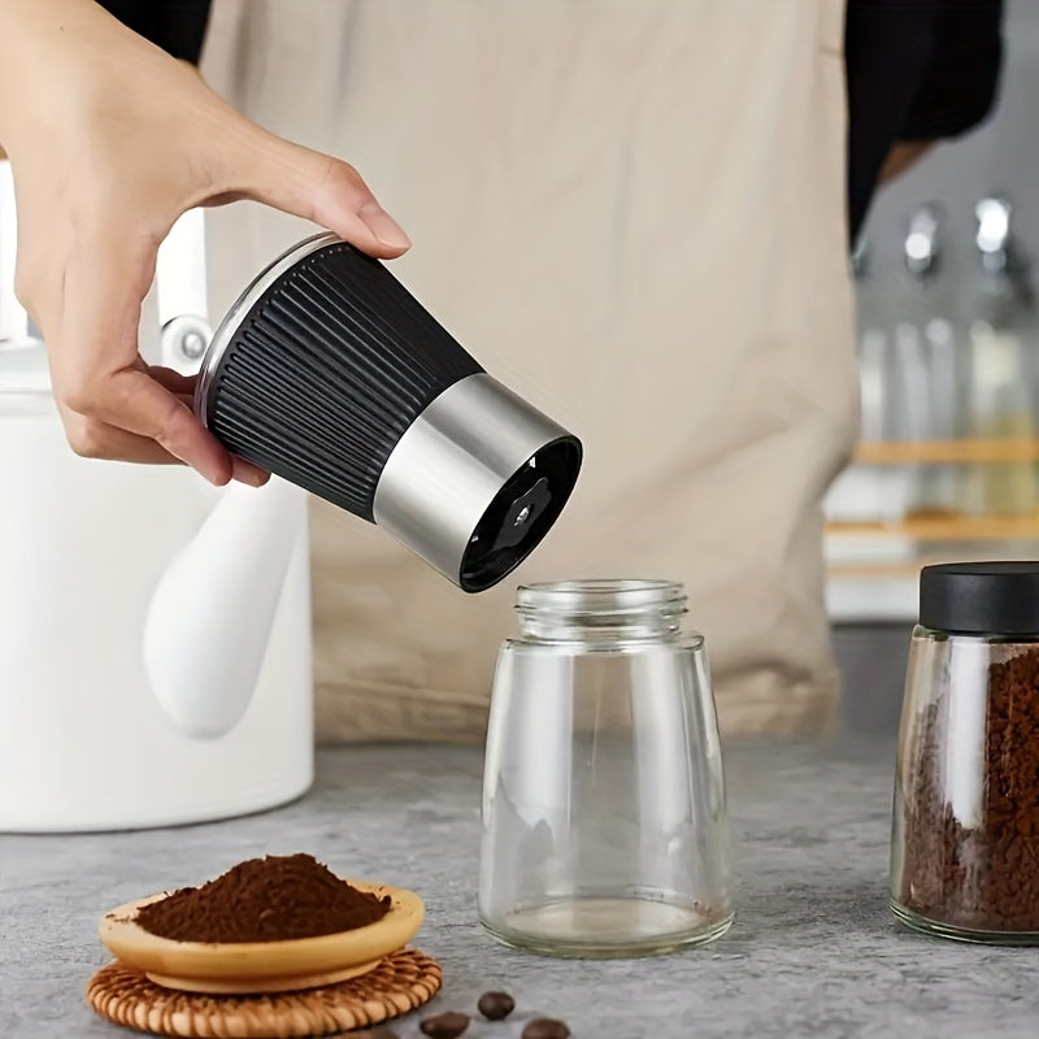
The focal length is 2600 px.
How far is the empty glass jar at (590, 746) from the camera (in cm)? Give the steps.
Edge pixels: (604, 580), (604, 956)
Real size: about 11.6 cm
Size in pixels = 956 - 580 = 376 px
Depth = focal length * real size / size in pixels = 2600 * 11.6 / 376 = 80.2 cm
